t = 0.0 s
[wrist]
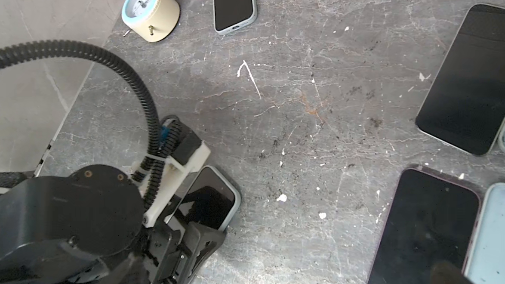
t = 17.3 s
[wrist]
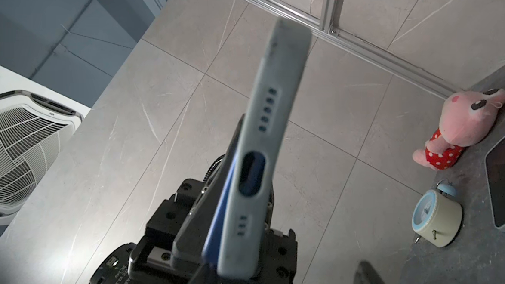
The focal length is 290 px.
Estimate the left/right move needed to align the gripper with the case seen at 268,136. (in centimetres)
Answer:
left: 0.4 centimeters
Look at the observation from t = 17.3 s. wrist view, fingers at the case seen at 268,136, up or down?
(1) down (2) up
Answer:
(2) up
